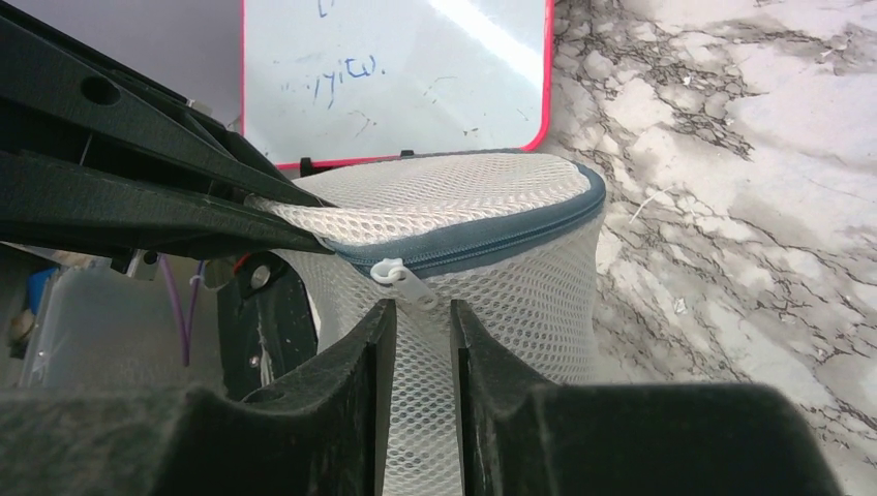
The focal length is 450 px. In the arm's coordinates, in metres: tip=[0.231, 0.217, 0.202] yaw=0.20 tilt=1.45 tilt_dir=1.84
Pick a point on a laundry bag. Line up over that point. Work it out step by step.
Laundry bag: at (466, 226)
Spot straight below the gripper: (421, 306)
Error right in the image ~ 0.024 m
Error up in the image ~ 0.017 m
Image right, in the arm's axes = (cos(yaw), sin(yaw)) = (cos(0.20), sin(0.20)) = (0.980, 0.199)
Image up, in the arm's axes = (-sin(yaw), cos(yaw)) = (-0.199, 0.980)
Move = error right * image right + error up * image up = 0.024 * (0.980, 0.199) + 0.017 * (-0.199, 0.980) = (0.020, 0.021) m
Target = tip + move = (0.231, 0.217) + (0.020, 0.021) = (0.251, 0.238) m
Distance to move = sqrt(0.020**2 + 0.021**2) = 0.029 m
Already lined up (within 0.02 m)? 0.029 >= 0.02, so no
